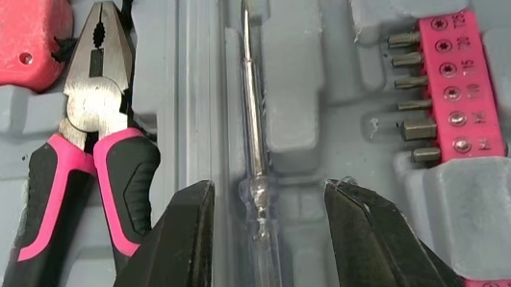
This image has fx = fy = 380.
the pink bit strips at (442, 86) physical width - 1.6 centimeters
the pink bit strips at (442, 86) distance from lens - 10.7 centimeters
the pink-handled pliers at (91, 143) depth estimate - 13.4 centimeters
